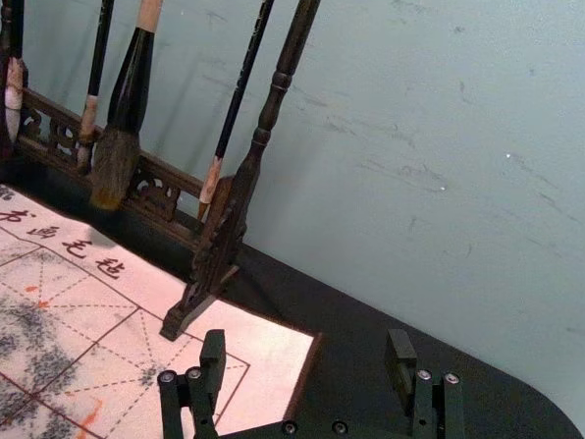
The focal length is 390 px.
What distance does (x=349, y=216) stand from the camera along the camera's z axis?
411mm

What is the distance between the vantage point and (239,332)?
32.1 centimetres

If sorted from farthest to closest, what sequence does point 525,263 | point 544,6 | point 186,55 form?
point 186,55, point 525,263, point 544,6

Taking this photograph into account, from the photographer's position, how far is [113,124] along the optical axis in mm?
283

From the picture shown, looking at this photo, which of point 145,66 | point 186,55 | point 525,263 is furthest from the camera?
point 186,55

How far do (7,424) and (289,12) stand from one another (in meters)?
0.383

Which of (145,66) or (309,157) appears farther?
(309,157)

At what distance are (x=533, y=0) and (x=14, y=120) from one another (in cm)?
45.5

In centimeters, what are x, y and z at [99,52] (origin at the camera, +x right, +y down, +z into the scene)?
(-14.5, -12.5, 28.6)

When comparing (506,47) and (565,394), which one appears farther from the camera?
(565,394)

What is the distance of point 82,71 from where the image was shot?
0.447 m

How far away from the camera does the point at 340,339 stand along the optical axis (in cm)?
35.7

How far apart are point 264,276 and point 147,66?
0.744 feet

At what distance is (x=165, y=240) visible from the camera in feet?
1.302

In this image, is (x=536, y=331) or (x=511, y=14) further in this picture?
(x=536, y=331)

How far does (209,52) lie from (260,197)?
0.161 metres

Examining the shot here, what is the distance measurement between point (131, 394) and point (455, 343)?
1.087ft

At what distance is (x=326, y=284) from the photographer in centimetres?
43.3

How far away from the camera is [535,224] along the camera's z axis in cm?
36.6

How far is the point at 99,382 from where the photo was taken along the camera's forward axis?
24.3cm

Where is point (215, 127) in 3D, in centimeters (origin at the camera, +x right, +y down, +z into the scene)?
(-8.5, -10.1, 42.3)

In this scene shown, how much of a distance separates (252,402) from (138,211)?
179 mm

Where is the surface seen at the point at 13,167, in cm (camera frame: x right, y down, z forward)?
(-27.9, -5.2, 38.0)
